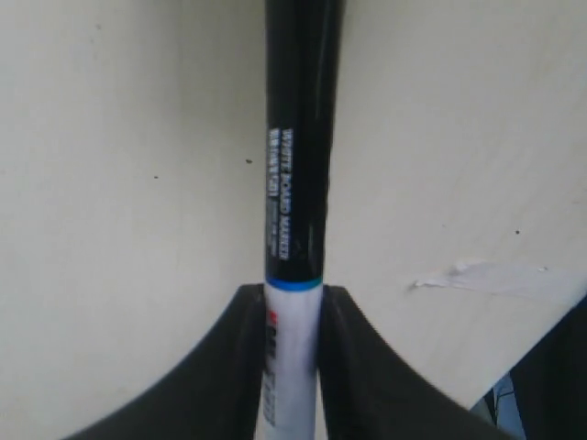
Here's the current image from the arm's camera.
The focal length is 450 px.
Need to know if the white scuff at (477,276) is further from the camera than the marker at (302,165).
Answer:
yes
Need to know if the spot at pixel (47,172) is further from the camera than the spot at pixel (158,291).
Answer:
no
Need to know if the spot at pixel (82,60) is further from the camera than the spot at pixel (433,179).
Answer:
no
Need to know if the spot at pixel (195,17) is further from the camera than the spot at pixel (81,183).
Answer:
no
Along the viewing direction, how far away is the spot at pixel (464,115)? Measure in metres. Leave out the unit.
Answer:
0.147
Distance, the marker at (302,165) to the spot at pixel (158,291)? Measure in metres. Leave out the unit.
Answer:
0.139
